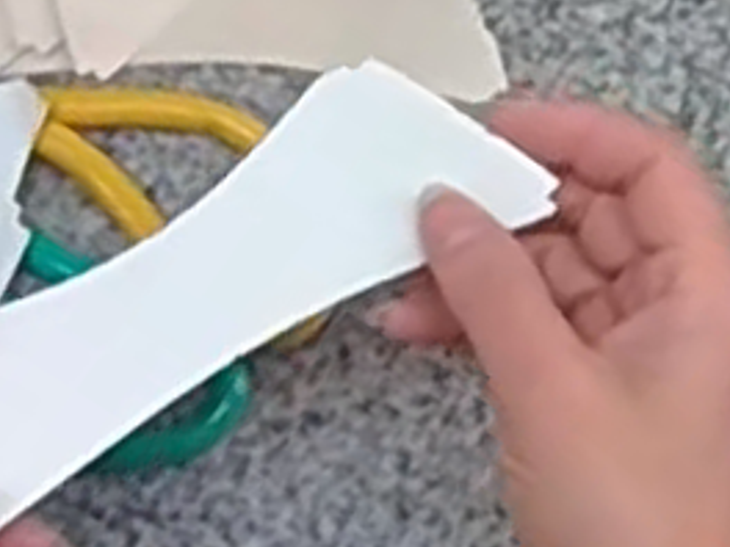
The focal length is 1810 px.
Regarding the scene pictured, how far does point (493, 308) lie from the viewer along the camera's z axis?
394mm

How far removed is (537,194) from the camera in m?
0.408

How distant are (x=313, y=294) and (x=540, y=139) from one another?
62mm

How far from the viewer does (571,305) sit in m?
0.422

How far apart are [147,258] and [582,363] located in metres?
0.106

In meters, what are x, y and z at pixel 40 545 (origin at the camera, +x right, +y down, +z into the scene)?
(-0.071, 0.059, 0.403)

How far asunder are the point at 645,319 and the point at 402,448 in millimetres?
119

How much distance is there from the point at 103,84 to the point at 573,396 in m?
0.200

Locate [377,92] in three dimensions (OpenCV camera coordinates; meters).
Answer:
(0.003, -0.042, 0.417)

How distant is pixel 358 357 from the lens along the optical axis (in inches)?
19.55

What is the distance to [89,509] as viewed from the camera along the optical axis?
486mm

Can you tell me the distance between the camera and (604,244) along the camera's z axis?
1.363 ft

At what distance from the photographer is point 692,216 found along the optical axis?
1.279 feet

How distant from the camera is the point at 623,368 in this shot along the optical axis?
380mm

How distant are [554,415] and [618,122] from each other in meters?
0.069

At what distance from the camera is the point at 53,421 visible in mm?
400

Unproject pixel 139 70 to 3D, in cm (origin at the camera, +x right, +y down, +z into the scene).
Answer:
(-6.5, -5.8, 52.1)
